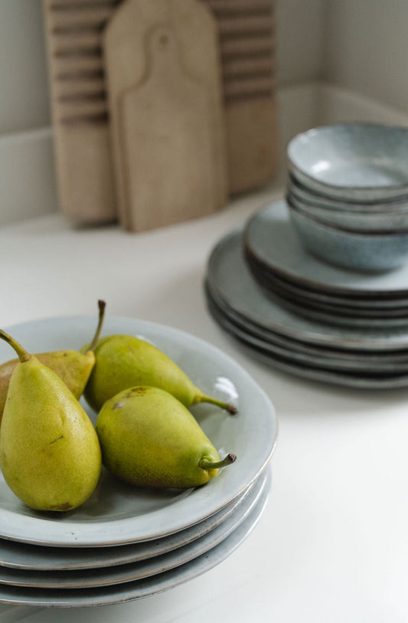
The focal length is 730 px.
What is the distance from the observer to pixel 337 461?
0.57m

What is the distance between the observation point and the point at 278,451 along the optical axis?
58 cm

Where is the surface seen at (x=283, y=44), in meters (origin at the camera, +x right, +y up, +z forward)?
(0.12, 0.40, 1.09)

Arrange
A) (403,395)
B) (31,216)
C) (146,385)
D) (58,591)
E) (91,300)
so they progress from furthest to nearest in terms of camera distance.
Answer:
(31,216)
(91,300)
(403,395)
(146,385)
(58,591)

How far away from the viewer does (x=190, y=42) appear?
2.92 ft

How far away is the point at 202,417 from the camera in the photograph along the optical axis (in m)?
0.51

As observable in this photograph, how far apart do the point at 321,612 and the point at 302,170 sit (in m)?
0.39

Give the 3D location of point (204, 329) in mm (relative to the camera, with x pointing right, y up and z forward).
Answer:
(0, -18, 741)

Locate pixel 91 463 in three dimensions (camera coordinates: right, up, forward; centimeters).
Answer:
(-7, -9, 43)

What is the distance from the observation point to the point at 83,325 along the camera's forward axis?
0.58 metres

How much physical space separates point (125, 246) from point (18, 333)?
0.36 metres

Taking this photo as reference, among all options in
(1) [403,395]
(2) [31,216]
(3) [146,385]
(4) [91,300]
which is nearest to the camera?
(3) [146,385]

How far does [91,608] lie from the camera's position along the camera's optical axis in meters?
0.45

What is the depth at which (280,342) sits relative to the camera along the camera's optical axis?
0.66 meters

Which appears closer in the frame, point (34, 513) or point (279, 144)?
point (34, 513)

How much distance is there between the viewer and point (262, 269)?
28.5 inches

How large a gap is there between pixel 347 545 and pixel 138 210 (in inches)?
21.3

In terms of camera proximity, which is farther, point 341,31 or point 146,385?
point 341,31

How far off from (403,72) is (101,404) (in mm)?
697

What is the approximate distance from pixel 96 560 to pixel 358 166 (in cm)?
56

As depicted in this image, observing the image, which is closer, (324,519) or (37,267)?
(324,519)

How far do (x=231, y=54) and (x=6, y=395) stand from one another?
2.09 ft

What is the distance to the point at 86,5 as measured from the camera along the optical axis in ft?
2.72
